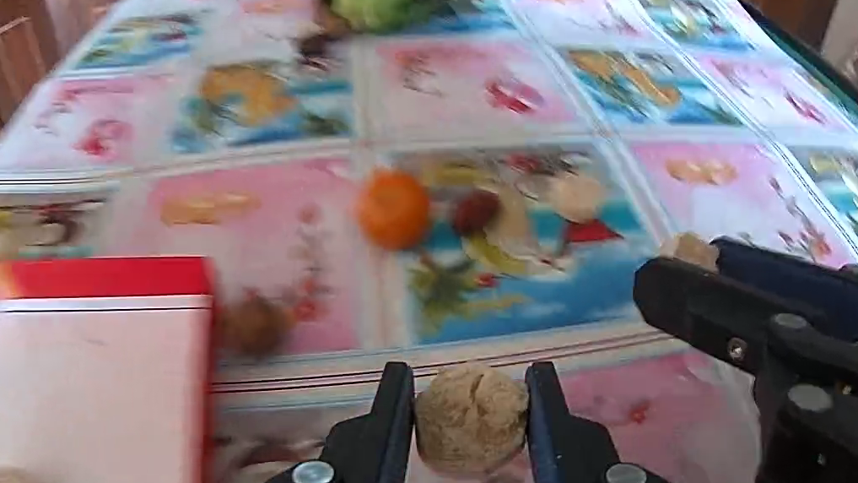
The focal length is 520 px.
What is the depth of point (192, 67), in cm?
34.5
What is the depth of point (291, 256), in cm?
22.1
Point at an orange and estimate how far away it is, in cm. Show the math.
Location: (393, 204)
Opposite edges: (393, 170), (393, 249)
Size in pixels = 249 - 170 = 79 px
Physical size ≈ 3.3 cm
Depth = focal length · physical size / size in pixels = 520 · 3.3 / 79 = 21.7 cm
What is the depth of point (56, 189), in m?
0.24
